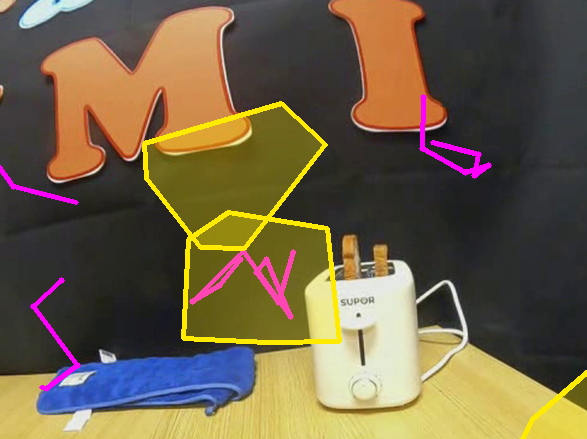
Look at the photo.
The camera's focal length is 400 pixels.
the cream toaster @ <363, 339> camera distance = 14 inches
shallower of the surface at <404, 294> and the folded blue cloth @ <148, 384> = the surface at <404, 294>
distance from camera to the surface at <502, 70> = 21 inches
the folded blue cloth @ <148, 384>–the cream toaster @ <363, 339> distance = 12 inches
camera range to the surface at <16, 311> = 23 inches
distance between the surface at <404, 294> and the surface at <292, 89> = 16 inches
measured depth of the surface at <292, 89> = 23 inches
